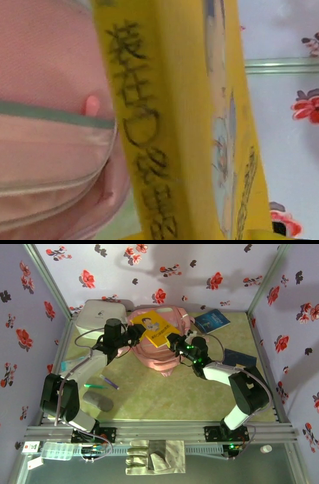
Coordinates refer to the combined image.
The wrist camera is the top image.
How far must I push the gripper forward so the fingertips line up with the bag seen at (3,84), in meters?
0.133m
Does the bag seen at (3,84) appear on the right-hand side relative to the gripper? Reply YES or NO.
NO
